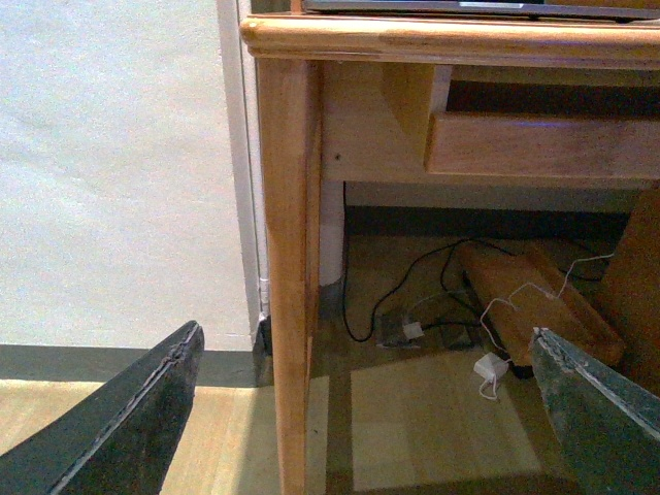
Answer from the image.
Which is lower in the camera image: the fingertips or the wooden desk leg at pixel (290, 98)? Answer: The fingertips are lower in the camera image.
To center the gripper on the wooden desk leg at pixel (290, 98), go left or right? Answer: Pretty sure it's left.
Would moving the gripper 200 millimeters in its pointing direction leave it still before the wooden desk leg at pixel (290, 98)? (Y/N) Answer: Y
